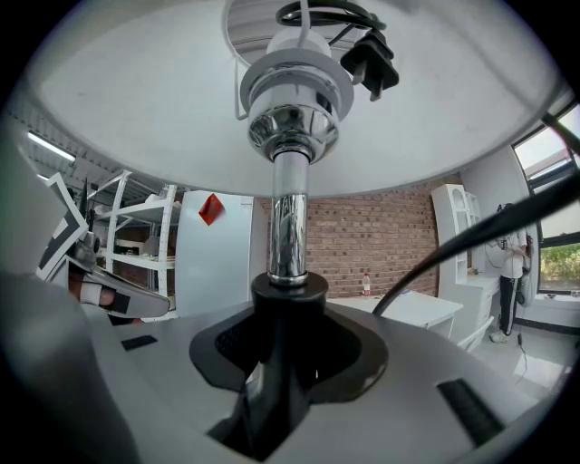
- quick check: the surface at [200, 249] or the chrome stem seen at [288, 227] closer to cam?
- The chrome stem seen at [288, 227].
